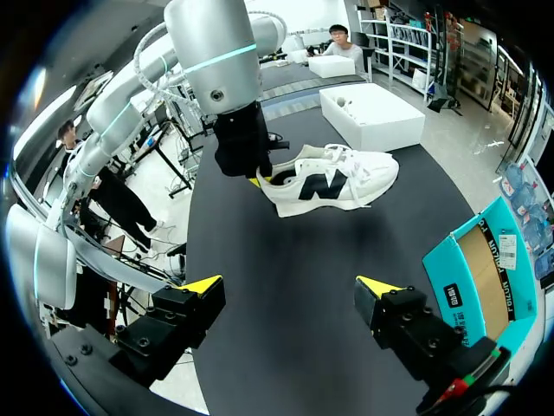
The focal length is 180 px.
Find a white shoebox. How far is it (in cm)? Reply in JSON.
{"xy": [382, 127], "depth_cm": 49.1}
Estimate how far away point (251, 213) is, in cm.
57.2
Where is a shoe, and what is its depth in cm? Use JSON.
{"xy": [339, 177], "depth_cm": 32.2}
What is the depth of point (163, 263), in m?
1.51
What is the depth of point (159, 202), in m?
2.07
